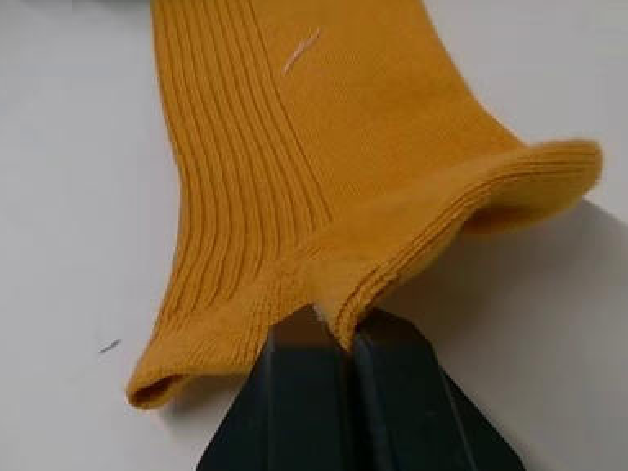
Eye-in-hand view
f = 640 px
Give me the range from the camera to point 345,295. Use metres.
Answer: 0.087 metres.
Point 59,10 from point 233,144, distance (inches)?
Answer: 4.5 inches.
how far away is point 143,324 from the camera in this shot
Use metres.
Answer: 0.144 metres.
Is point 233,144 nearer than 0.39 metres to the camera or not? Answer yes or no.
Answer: Yes.
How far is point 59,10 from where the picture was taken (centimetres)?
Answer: 23.1 centimetres.
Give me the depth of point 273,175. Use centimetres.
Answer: 15.6 centimetres.
